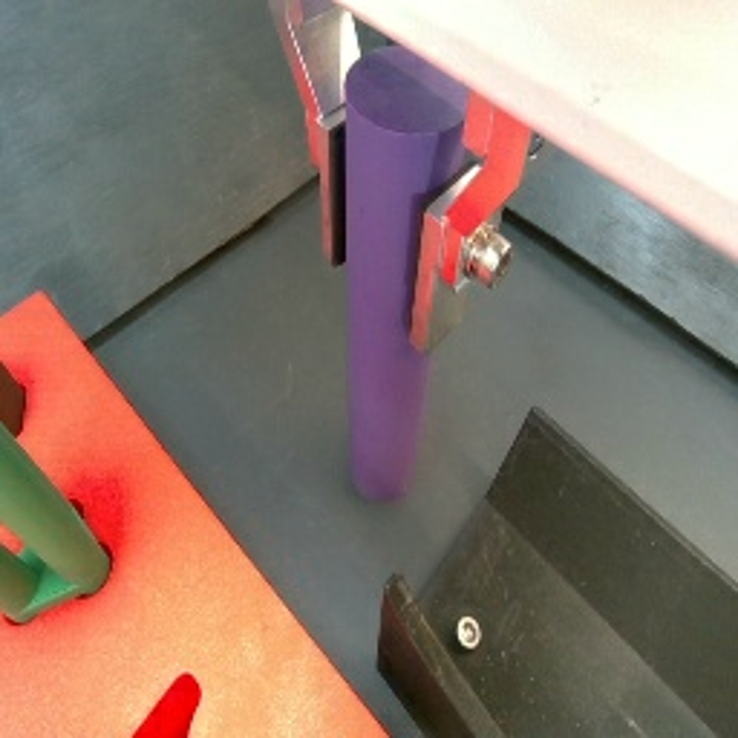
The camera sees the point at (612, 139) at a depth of 6.3 cm.
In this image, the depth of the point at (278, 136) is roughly 31.9 cm.
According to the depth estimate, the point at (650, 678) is 17.9 cm from the camera.
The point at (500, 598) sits 19.4 cm from the camera.
